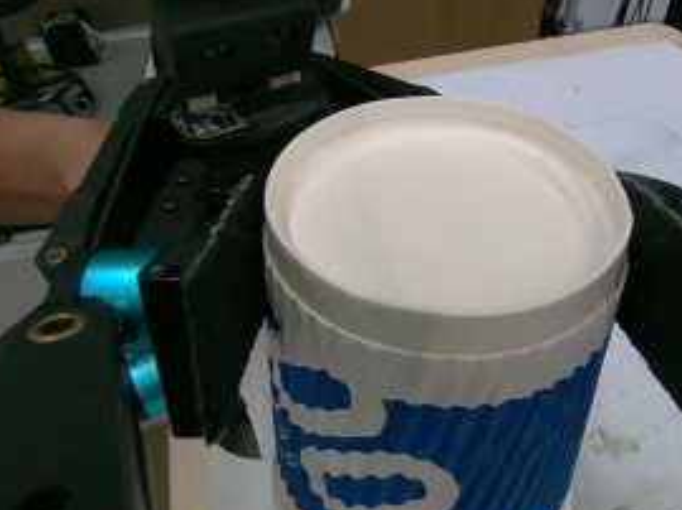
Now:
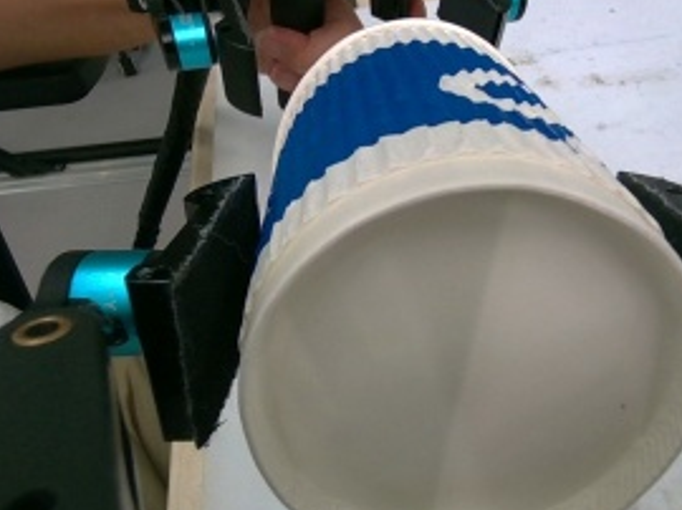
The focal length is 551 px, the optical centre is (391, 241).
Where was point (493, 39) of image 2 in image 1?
hidden
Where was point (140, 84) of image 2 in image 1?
hidden
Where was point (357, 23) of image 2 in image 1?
hidden
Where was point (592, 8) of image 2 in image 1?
[557, 87]
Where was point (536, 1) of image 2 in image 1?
[501, 79]
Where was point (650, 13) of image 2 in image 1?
[613, 91]
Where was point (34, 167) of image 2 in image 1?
out of view
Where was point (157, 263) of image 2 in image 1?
on the gripper
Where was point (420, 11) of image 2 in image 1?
hidden
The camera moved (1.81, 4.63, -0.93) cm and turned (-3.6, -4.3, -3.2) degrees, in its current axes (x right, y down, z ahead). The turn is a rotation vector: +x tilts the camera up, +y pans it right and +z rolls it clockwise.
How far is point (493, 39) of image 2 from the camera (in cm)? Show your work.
Match in image 1: hidden, so can't triangulate
Estimated depth ≈ 17.6 cm
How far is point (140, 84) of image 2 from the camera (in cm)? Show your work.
Match in image 1: hidden, so can't triangulate
Estimated depth ≈ 180.3 cm
